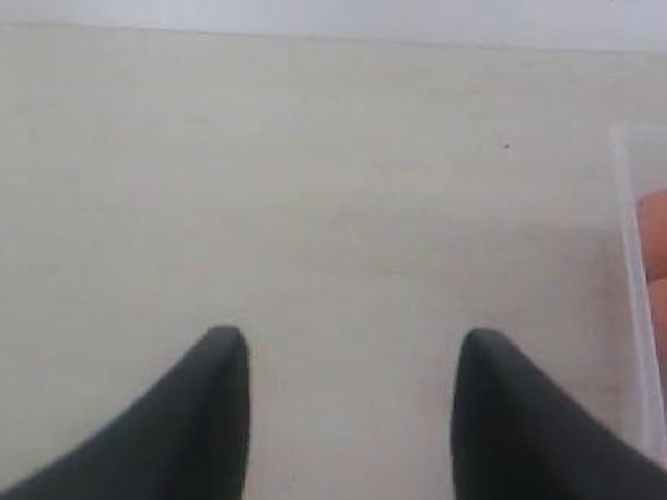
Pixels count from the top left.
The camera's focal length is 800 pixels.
From where the camera stands, is point (26, 161) or point (494, 422) closer?
=> Point (494, 422).
Find the box wall and give the pixel.
=> (640, 291)
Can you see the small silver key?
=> No.
